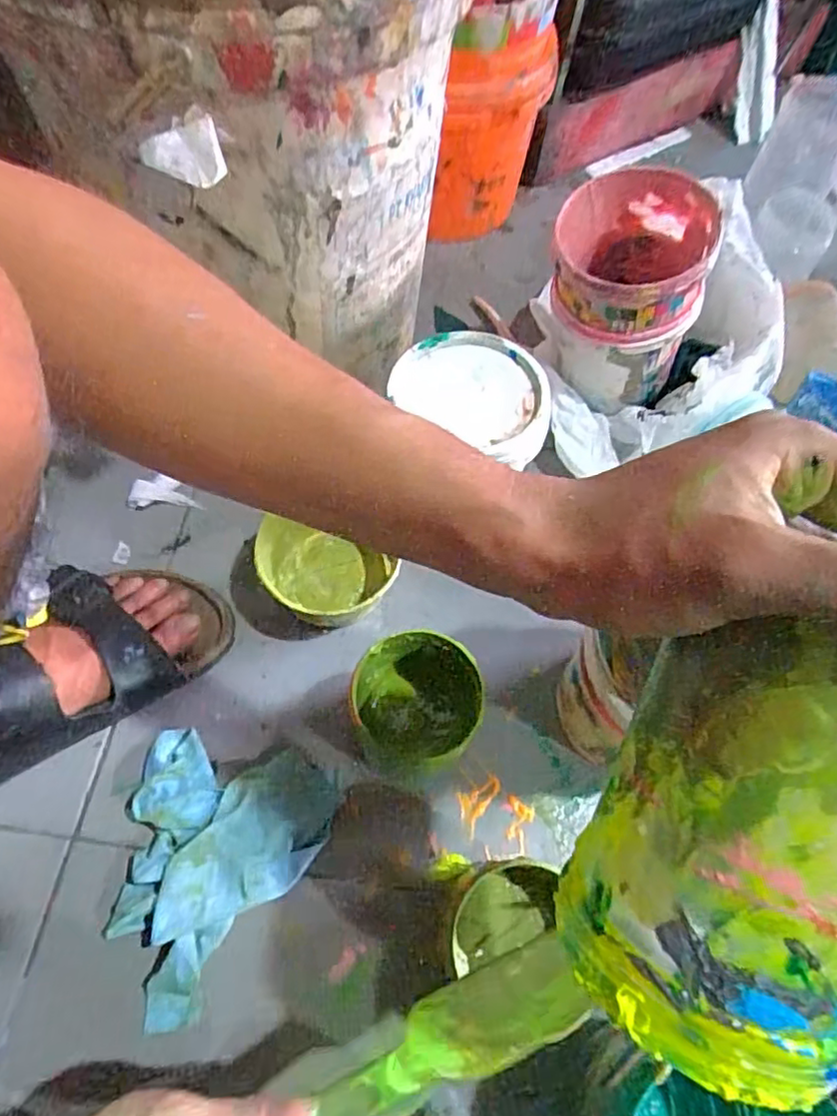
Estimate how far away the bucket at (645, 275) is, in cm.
56.6
